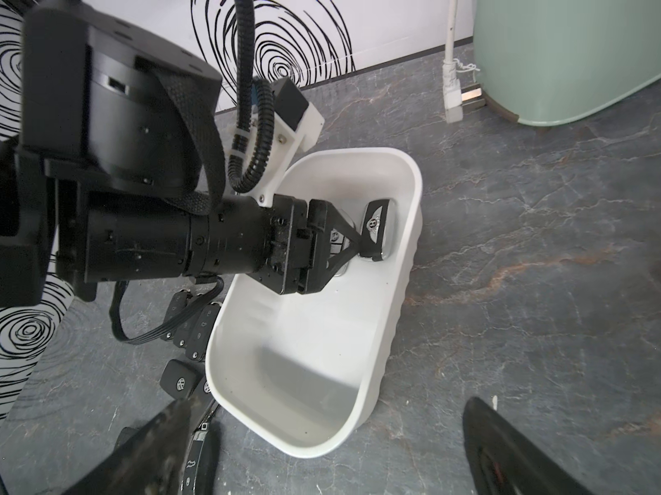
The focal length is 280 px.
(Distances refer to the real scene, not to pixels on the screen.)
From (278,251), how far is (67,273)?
114mm

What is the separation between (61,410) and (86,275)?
19.30 inches

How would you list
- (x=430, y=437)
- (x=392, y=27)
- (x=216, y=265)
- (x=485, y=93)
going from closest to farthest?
(x=216, y=265)
(x=430, y=437)
(x=485, y=93)
(x=392, y=27)

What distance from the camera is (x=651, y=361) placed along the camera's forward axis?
17.6cm

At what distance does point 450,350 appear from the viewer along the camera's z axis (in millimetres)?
228

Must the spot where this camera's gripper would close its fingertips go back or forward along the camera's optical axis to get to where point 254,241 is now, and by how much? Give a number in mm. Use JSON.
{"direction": "forward", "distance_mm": 99}

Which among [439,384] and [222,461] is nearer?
[439,384]

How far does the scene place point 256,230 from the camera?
0.195 metres

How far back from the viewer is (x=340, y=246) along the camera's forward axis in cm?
25.7

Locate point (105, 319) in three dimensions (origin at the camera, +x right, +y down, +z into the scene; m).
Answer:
(-0.402, 0.119, 0.490)

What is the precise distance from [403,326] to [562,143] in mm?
211

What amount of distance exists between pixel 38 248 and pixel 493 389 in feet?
0.905

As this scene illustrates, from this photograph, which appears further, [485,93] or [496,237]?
[485,93]

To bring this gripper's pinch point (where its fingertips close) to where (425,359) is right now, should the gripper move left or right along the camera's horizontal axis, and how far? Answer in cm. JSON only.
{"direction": "right", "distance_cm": 8.0}

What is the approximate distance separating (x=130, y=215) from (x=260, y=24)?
474 mm

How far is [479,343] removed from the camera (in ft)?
0.723

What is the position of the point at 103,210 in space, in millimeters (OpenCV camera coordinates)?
(-111, -17, 134)

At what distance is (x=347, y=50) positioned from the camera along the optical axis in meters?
0.462

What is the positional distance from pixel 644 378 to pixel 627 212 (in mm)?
111

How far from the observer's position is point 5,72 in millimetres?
533

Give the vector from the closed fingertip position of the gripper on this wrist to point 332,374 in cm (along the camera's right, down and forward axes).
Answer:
(0.2, 6.0, 16.3)

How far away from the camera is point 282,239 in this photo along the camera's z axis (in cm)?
19.7

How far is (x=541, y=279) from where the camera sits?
0.219m

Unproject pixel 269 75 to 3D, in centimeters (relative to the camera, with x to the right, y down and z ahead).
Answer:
(-12.2, -32.0, 55.0)

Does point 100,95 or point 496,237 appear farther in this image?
point 496,237

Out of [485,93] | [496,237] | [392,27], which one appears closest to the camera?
[496,237]

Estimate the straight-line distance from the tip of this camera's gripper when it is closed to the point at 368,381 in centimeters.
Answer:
9.9
